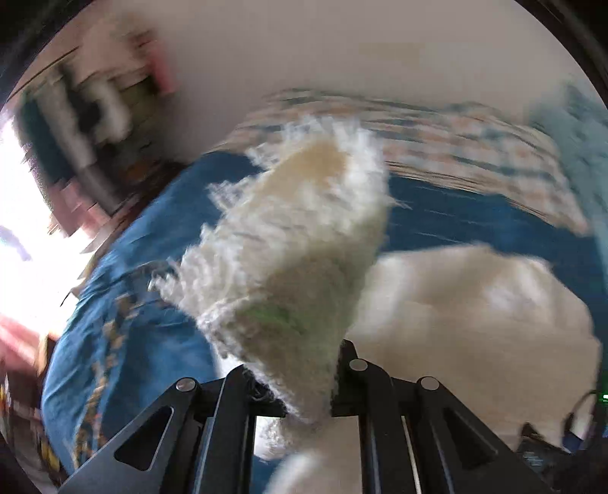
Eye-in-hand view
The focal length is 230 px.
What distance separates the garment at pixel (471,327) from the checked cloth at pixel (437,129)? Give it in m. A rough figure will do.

0.54

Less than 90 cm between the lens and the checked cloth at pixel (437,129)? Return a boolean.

True

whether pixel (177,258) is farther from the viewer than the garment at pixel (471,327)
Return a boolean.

True

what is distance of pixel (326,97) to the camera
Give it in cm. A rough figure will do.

64

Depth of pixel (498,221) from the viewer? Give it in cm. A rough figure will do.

32

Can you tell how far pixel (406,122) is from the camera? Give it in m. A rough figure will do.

0.52

